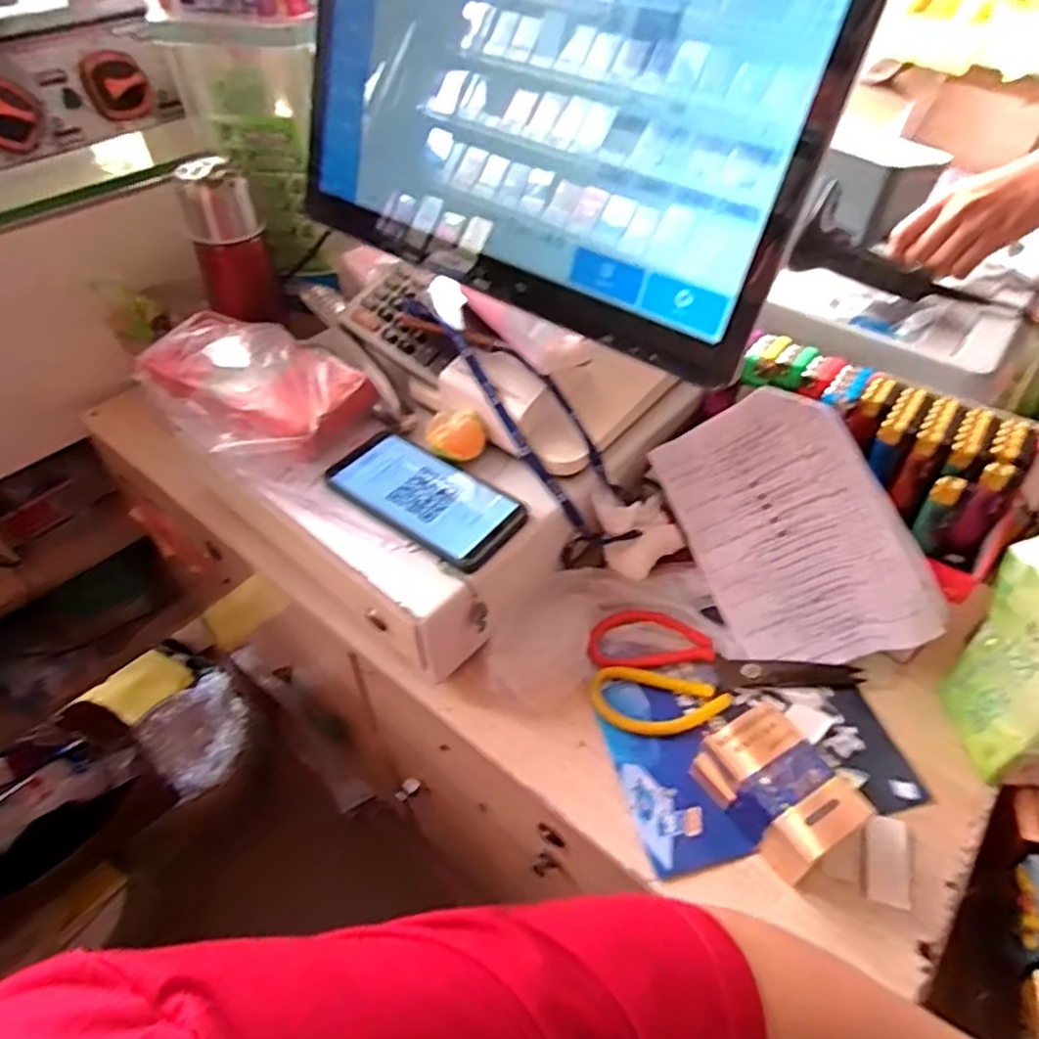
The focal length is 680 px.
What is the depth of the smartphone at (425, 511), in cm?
50.3
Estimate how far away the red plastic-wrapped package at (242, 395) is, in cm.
55.5
